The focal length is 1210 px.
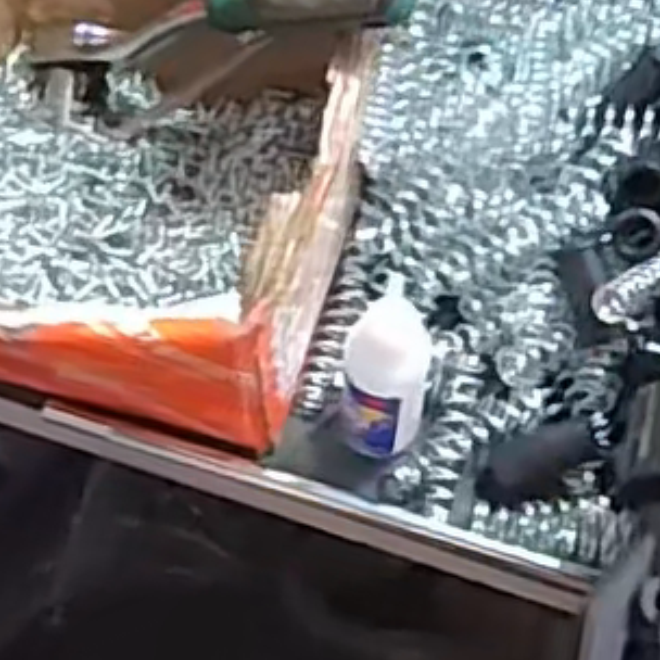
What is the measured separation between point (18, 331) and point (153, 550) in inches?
21.77

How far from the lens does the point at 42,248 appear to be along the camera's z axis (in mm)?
402

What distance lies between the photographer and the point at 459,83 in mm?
406

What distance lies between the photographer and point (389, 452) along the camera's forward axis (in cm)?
38.5

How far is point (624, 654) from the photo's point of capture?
0.29 metres

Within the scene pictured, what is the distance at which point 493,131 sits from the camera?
40.1 cm

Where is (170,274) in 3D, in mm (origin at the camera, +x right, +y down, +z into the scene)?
(-53, -18, 409)

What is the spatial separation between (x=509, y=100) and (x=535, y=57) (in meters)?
0.02

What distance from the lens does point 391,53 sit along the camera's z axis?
405mm

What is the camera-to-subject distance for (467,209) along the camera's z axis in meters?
0.40

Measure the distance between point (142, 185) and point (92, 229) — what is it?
0.03m

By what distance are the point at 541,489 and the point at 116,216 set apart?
17.2 cm

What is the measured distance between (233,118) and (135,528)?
473 mm

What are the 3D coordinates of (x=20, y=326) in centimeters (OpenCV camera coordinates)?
(-8.3, -0.1, 32.9)

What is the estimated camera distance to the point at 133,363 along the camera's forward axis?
13.08 inches

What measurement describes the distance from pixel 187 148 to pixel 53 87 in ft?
0.17

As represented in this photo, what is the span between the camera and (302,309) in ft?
1.23

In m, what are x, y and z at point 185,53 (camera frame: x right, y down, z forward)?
(-0.052, -0.099, 0.438)
